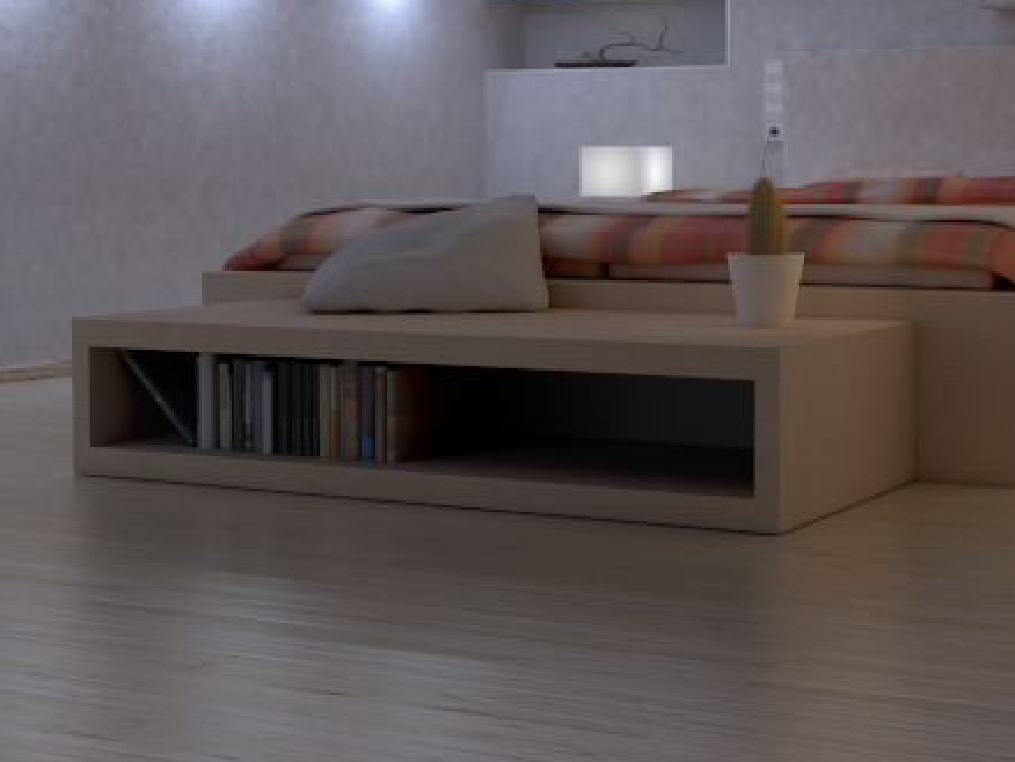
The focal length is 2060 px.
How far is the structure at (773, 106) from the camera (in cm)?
730.3
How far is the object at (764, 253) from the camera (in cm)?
378.6
